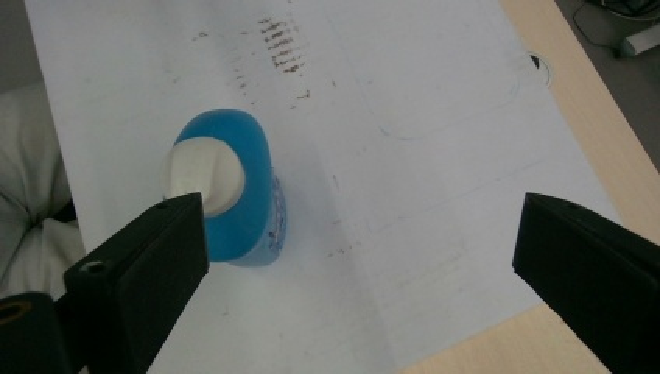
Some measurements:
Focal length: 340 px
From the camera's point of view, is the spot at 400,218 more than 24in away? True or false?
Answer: False.
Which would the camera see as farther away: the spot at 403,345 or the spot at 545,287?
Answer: spot at 403,345
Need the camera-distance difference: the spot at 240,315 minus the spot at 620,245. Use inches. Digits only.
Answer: 9.2
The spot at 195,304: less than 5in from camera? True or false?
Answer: False.
